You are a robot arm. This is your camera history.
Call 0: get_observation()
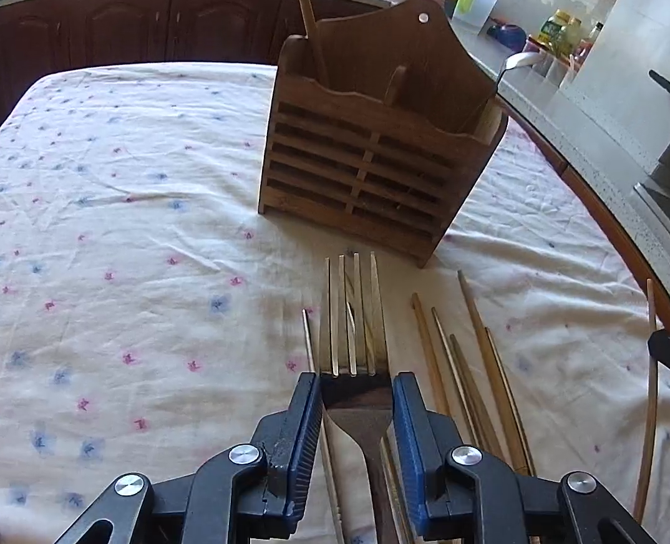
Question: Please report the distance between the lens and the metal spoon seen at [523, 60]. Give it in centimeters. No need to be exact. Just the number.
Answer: 22

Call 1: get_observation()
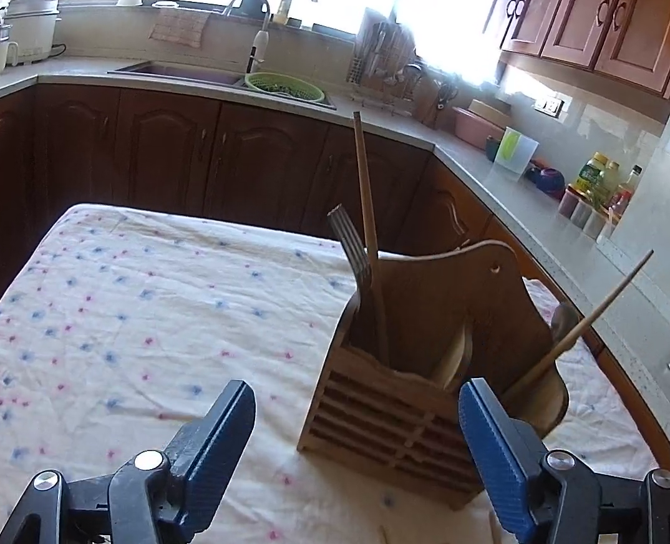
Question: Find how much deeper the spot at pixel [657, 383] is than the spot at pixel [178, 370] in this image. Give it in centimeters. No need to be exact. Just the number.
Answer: 9

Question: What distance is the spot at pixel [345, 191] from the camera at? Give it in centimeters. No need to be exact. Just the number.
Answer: 130

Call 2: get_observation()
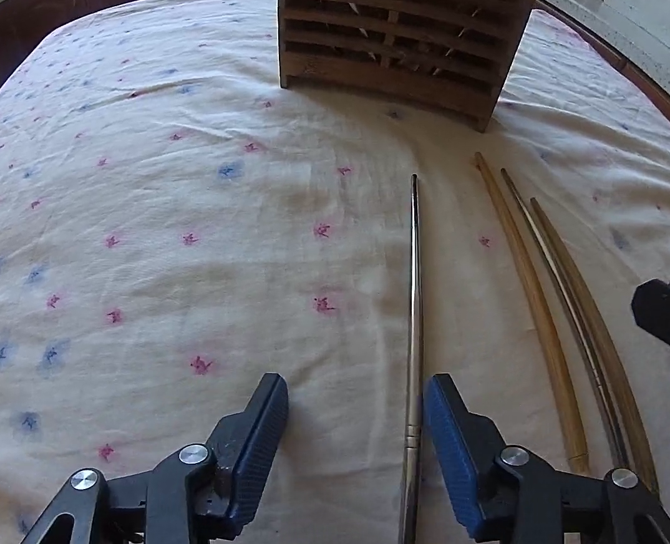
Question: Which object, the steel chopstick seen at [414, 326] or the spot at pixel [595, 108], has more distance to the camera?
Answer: spot at pixel [595, 108]

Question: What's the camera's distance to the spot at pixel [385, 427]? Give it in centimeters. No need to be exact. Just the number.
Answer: 12

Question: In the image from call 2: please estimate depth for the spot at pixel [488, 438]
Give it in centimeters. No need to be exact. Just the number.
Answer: 8

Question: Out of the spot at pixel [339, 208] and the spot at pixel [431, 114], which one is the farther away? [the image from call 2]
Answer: spot at pixel [431, 114]

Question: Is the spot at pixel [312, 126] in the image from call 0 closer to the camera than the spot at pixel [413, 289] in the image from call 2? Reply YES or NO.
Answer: NO

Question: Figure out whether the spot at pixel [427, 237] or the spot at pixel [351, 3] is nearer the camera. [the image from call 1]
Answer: spot at pixel [427, 237]

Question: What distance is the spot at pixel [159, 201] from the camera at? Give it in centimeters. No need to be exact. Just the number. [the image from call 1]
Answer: 123

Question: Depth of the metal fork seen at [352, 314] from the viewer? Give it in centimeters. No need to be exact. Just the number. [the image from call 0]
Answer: 14

